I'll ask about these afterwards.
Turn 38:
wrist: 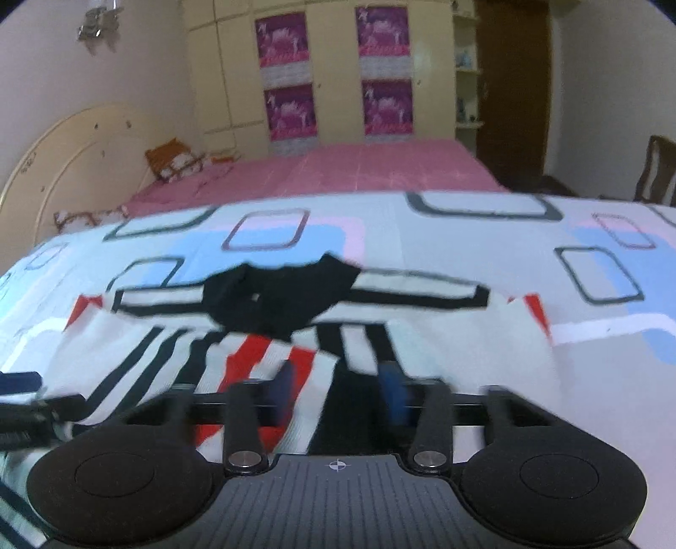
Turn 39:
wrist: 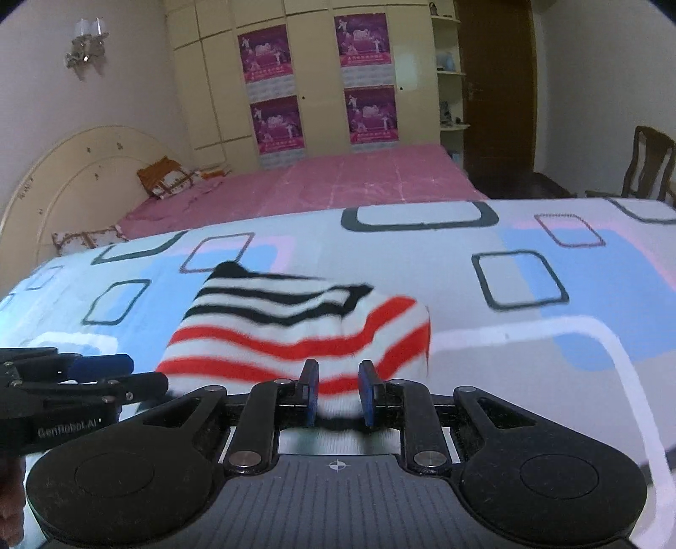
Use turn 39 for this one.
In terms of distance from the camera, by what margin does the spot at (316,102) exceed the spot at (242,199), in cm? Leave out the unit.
56.0

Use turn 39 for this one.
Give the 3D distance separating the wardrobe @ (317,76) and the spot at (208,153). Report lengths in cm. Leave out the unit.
111.1

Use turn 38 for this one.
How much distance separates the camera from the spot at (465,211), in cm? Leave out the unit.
41.1

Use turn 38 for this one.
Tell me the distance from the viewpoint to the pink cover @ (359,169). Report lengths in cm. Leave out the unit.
134.0

